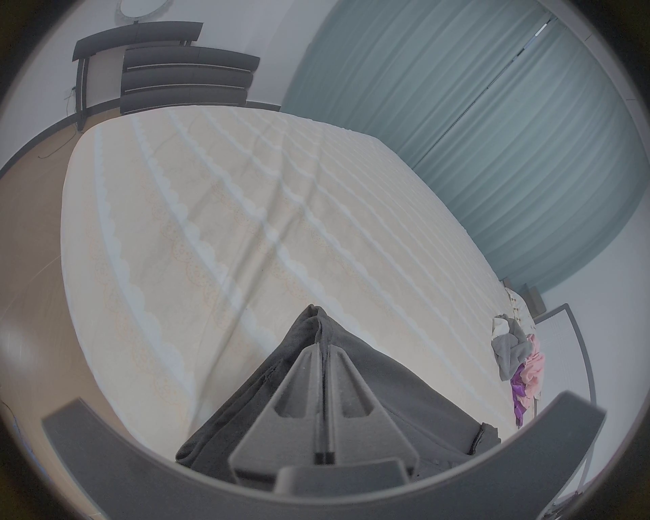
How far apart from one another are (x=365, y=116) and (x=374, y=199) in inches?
57.71

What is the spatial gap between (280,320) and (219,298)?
58 millimetres

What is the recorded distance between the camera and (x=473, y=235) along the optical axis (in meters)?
1.222

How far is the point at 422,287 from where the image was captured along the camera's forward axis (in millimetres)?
309

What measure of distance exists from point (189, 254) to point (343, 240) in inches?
7.77

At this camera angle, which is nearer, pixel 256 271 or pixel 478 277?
pixel 256 271

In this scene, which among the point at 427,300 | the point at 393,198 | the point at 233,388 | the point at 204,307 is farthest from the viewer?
the point at 393,198

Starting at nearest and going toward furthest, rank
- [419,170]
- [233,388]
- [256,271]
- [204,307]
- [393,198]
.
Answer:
[233,388] → [204,307] → [256,271] → [393,198] → [419,170]

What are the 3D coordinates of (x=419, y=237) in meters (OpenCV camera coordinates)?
(0.248, -0.059, 0.423)

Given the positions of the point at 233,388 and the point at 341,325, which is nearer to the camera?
the point at 233,388

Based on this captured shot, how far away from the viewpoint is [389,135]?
1255 millimetres

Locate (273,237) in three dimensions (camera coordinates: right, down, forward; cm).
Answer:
(-6.0, -2.6, 19.8)

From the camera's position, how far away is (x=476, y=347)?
319mm

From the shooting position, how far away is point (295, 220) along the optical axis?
23.1 centimetres

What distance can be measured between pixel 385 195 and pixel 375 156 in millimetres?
372

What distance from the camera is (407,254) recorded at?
1.124ft

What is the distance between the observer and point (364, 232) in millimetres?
300

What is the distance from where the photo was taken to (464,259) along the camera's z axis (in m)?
0.582

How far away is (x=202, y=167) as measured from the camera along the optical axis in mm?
199

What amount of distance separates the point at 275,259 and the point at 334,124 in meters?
1.866

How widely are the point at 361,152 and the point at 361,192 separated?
348 millimetres

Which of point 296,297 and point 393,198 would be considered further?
point 393,198

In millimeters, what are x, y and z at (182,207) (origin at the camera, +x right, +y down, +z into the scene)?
(-156, -58, 157)
